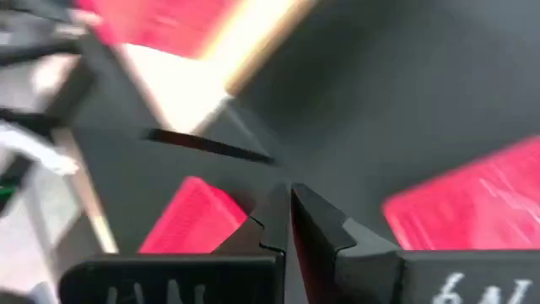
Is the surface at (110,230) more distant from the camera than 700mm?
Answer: no
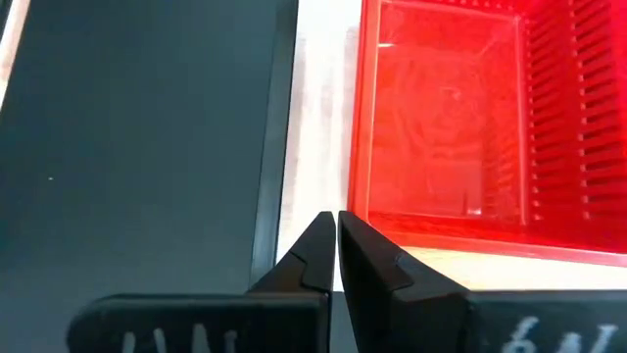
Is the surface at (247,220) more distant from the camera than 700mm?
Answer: no
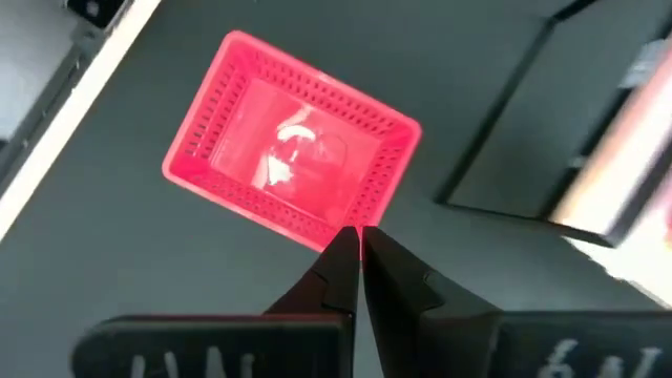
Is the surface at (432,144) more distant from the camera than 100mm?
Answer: yes
